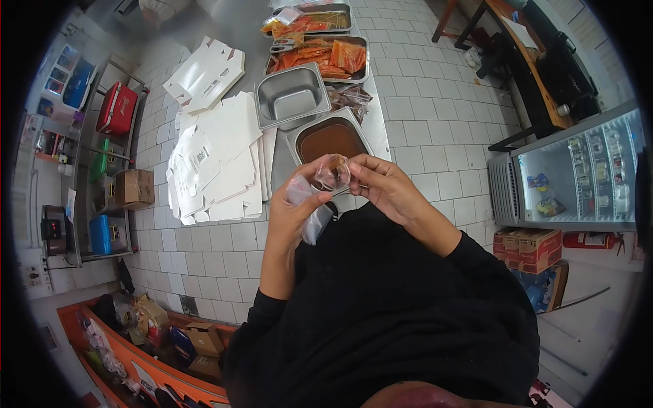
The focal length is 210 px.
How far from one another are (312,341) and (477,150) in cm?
178.7

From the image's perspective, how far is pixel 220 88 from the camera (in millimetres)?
548

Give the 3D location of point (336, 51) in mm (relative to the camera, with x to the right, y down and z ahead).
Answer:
(13, -425, 494)

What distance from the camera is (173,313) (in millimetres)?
1291

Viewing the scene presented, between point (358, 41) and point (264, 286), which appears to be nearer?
point (264, 286)

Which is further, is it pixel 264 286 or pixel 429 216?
pixel 264 286

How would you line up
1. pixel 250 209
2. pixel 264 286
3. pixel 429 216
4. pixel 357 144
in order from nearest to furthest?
1. pixel 429 216
2. pixel 264 286
3. pixel 357 144
4. pixel 250 209

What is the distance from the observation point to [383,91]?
1414 mm

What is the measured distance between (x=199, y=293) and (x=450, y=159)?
2.307m

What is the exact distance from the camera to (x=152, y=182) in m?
1.398

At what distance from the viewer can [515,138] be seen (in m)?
1.309

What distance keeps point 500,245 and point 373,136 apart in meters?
1.441

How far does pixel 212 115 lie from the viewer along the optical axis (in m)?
0.548

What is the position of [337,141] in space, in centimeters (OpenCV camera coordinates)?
(1.5, -14.0, 49.8)

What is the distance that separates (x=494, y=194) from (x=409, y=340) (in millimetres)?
1658

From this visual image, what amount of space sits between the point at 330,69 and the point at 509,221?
150.8cm

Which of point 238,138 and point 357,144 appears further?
point 238,138

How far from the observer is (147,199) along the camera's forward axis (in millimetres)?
1350

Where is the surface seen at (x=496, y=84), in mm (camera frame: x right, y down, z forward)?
(1681, -1175, 1381)

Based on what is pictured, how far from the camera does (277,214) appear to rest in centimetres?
28.5

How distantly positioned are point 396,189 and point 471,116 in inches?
68.01

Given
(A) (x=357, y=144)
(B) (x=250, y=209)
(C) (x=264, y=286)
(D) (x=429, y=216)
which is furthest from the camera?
(B) (x=250, y=209)

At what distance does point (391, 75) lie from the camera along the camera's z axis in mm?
1417
